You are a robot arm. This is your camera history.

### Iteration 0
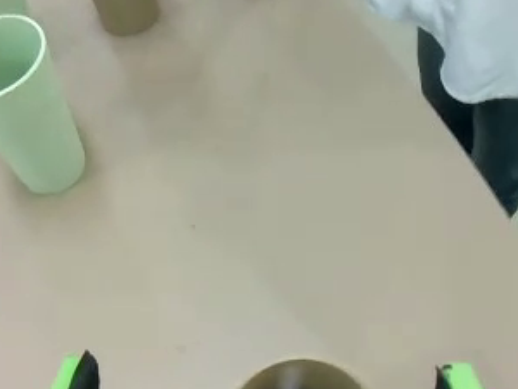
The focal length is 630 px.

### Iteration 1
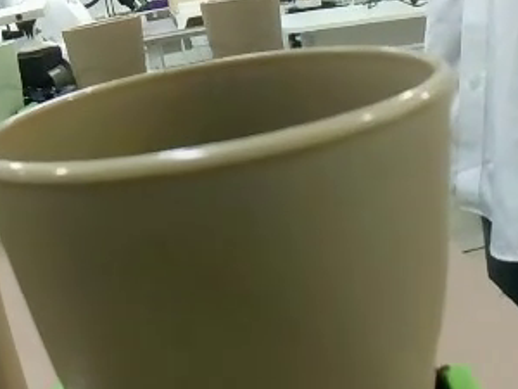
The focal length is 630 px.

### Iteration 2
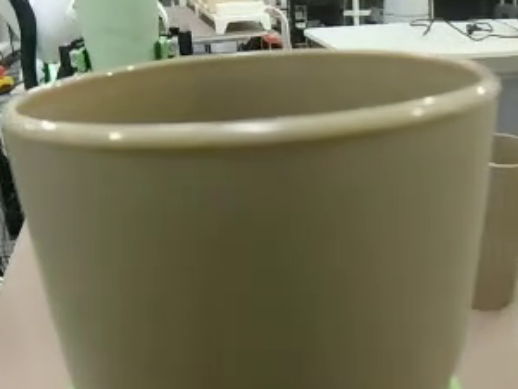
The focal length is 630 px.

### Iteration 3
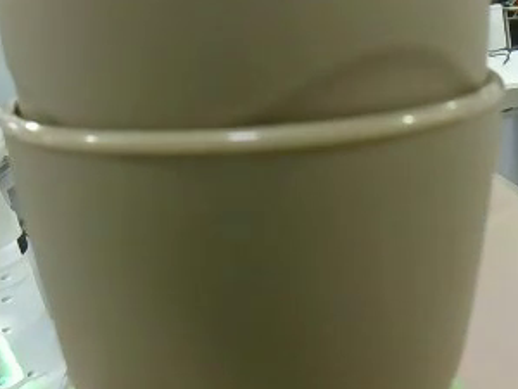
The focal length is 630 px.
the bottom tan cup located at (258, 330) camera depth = 3.0 inches.
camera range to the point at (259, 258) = 2.8 inches.
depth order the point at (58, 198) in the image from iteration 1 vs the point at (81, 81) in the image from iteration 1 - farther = The point at (81, 81) in the image from iteration 1.
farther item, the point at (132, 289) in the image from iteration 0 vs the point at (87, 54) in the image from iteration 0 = The point at (87, 54) in the image from iteration 0.
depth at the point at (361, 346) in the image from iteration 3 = 3.1 inches.
